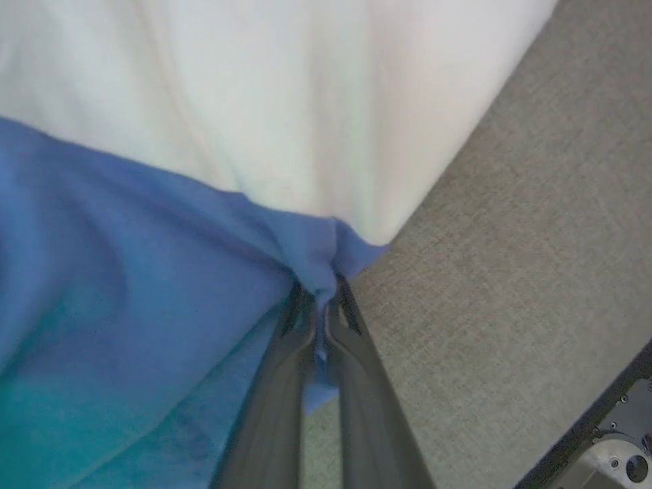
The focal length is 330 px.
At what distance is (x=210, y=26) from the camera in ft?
0.272

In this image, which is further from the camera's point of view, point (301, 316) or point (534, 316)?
point (534, 316)

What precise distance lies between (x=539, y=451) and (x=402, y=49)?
14.1cm

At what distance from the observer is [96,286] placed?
3.57 inches

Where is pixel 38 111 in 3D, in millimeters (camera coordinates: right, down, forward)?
(-74, -34, 83)

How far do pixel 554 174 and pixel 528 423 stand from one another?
84 millimetres

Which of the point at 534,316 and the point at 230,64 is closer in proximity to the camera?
the point at 230,64

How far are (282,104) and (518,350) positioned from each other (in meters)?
0.105

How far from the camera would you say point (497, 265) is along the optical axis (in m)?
0.103

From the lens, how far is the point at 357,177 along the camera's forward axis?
9.3cm

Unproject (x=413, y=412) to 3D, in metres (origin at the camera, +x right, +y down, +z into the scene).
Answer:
(0.027, 0.053, 0.105)

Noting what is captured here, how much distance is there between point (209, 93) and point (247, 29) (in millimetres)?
19

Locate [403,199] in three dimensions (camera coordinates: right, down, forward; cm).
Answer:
(2.2, -1.3, 9.7)

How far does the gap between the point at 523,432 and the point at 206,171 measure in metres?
0.132

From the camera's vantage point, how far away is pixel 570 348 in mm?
111

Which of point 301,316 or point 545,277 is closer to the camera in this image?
point 301,316

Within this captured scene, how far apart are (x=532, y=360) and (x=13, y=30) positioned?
0.177 metres

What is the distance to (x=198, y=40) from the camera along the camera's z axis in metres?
0.083

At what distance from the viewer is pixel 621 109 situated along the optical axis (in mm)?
104

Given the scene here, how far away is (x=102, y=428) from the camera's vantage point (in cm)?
9.4

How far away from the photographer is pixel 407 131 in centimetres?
9.4
